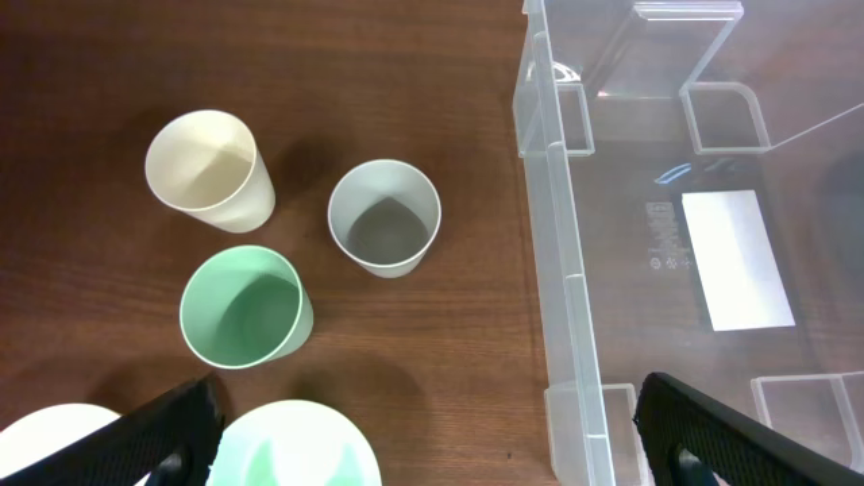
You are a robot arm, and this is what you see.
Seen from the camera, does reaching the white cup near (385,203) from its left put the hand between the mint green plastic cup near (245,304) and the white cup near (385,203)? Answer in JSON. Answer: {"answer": "yes"}
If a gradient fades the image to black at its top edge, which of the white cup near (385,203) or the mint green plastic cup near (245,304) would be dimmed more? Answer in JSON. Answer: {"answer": "the white cup"}
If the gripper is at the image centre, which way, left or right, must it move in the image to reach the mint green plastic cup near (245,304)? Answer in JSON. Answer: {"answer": "left"}
